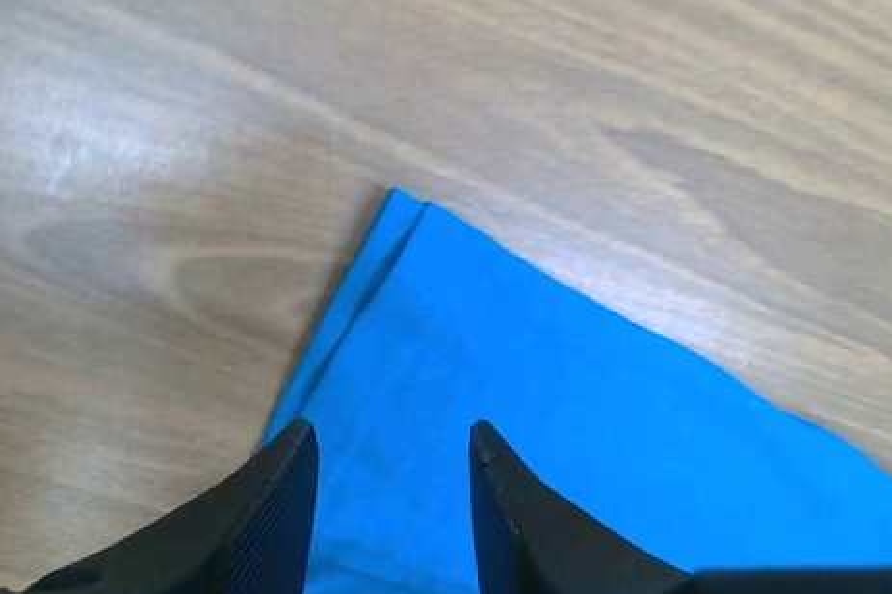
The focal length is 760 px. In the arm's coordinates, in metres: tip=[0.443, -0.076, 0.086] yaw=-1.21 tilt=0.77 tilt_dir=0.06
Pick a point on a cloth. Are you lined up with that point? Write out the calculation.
Cloth: at (444, 334)
Spot straight below the gripper: (335, 377)
Offset right in the picture ~ 0.031 m
Offset up in the picture ~ 0.011 m
Picture right, in the arm's axes = (cos(yaw), sin(yaw)) = (cos(-1.21), sin(-1.21)) = (0.353, -0.936)
Picture up, in the arm's axes = (-sin(yaw), cos(yaw)) = (0.936, 0.353)
Move = offset right * picture right + offset up * picture up = 0.031 * (0.353, -0.936) + 0.011 * (0.936, 0.353) = (0.021, -0.025) m
New position = tip + move = (0.443, -0.076) + (0.021, -0.025) = (0.464, -0.101) m
Length of the move = sqrt(0.021**2 + (-0.025)**2) = 0.033 m
Lined up (within 0.02 m)? 0.033 >= 0.02, so no
